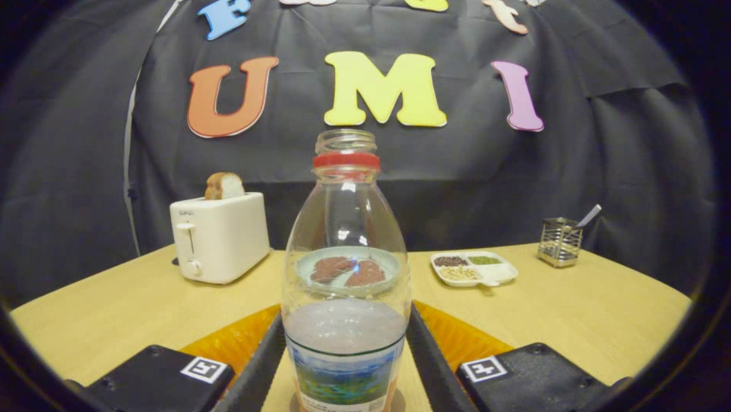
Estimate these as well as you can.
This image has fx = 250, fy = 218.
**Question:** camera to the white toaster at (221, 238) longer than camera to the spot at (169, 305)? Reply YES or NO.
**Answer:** YES

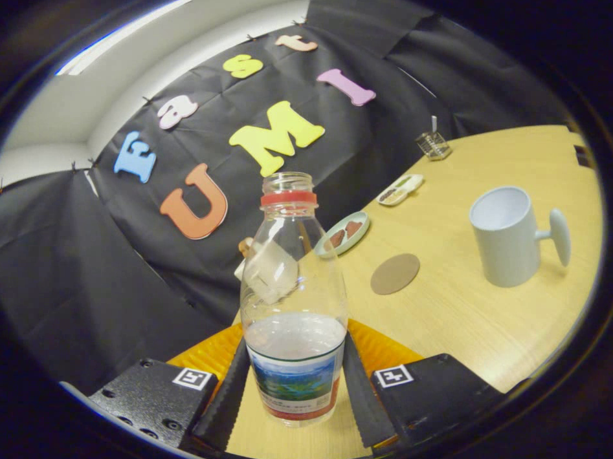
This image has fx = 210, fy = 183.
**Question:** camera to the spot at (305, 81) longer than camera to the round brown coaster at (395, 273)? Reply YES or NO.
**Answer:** YES

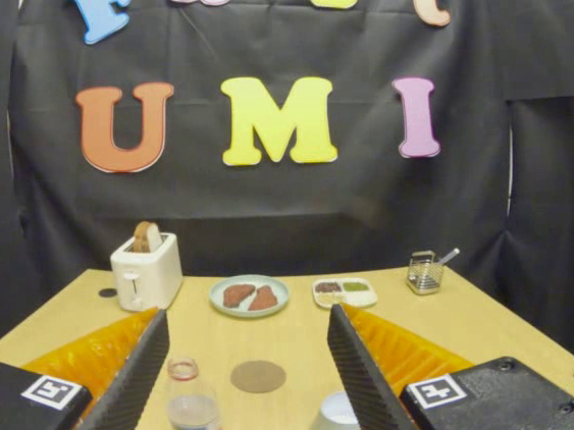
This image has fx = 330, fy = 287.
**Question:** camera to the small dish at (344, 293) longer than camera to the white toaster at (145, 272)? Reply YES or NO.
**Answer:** YES

